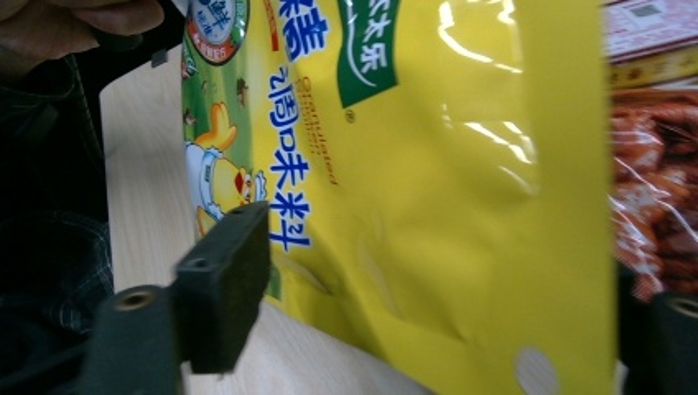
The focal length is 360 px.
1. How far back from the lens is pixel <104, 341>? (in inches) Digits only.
2.5
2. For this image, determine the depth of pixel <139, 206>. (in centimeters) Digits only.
27.5
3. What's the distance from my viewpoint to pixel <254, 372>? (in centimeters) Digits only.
16.5
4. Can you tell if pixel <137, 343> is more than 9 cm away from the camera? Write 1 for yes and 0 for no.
0
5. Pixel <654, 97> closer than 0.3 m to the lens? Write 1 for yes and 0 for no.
1
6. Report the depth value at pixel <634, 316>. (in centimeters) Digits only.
6.9
